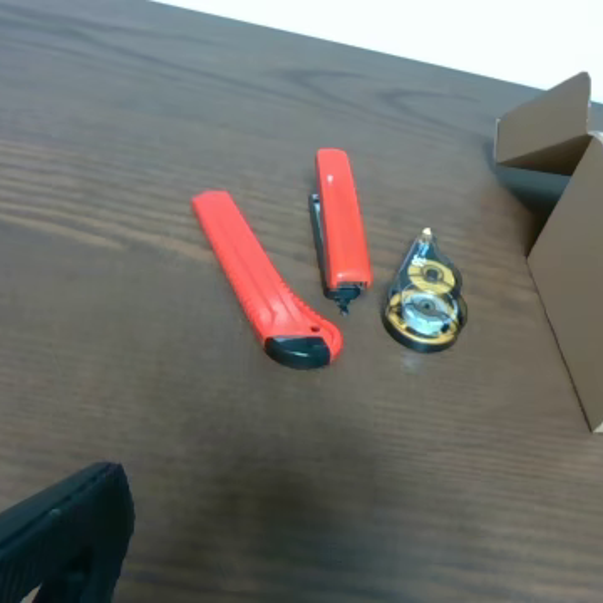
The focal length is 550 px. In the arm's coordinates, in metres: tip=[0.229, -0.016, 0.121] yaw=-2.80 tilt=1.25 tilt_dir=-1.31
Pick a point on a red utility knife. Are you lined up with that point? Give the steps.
Red utility knife: at (265, 298)
Going straight down, the gripper lands: below the image
Gap right in the image ≈ -0.032 m
Gap up in the image ≈ 0.154 m
Image right, in the arm's axes = (cos(yaw), sin(yaw)) = (cos(-2.80), sin(-2.80)) = (-0.942, -0.335)
Image up, in the arm's axes = (-sin(yaw), cos(yaw)) = (0.335, -0.942)
Move = gap right × image right + gap up × image up = -0.032 × (-0.942, -0.335) + 0.154 × (0.335, -0.942) = (0.082, -0.134) m
Target = tip + move = (0.229, -0.016) + (0.082, -0.134) = (0.311, -0.150) m
Length of the move = √(0.082² + (-0.134)²) = 0.157 m
Lined up (within 0.02 m)? 0.157 ≥ 0.02, so no
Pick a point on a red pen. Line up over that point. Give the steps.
Red pen: at (337, 243)
Going straight down, the gripper lands: below the image
Gap right in the image ≈ -0.001 m
Gap up in the image ≈ 0.186 m
Image right, in the arm's axes = (cos(yaw), sin(yaw)) = (cos(-2.80), sin(-2.80)) = (-0.942, -0.335)
Image up, in the arm's axes = (-sin(yaw), cos(yaw)) = (0.335, -0.942)
Move = gap right × image right + gap up × image up = -0.001 × (-0.942, -0.335) + 0.186 × (0.335, -0.942) = (0.063, -0.175) m
Target = tip + move = (0.229, -0.016) + (0.063, -0.175) = (0.292, -0.191) m
Length of the move = √(0.063² + (-0.175)²) = 0.186 m
Lined up already (within 0.02 m)? 0.186 ≥ 0.02, so no
